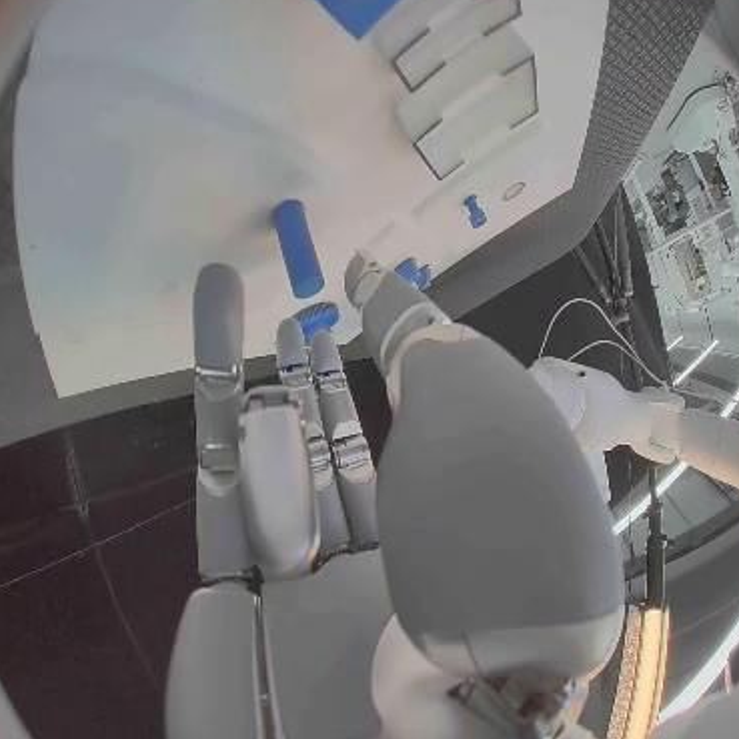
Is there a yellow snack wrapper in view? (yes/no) no
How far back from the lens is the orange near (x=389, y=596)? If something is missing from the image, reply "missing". missing
